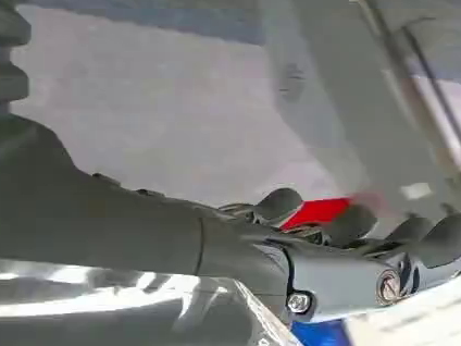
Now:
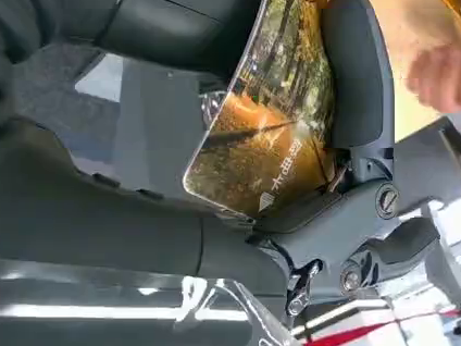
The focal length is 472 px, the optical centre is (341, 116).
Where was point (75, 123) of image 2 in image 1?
[220, 3]
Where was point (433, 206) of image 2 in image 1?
out of view
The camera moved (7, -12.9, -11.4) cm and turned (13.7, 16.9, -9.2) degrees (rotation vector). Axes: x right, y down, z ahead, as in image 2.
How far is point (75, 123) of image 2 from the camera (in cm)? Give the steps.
In image 1: (220, 3)
Lens distortion: small
Corrected for the turn = (220, 3) rotated by (-13.7, -16.9, 9.2) degrees = (75, 80)
Disparity in y = 80 - 123 = -43 px
Pixels from centre = 80 - 116 = -36 px
Depth = (focal length * move down - pixels from centre * move ahead) / disparity = (472 * (-12.9) - (-36) * (-11.4)) / (-43) = (-6088.8 - 410.4) / (-43) = -6499.2 / (-43) = 151.1 cm
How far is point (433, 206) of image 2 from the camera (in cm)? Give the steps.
In image 1: out of view, so can't triangulate
Estimated depth ~ 356.5 cm
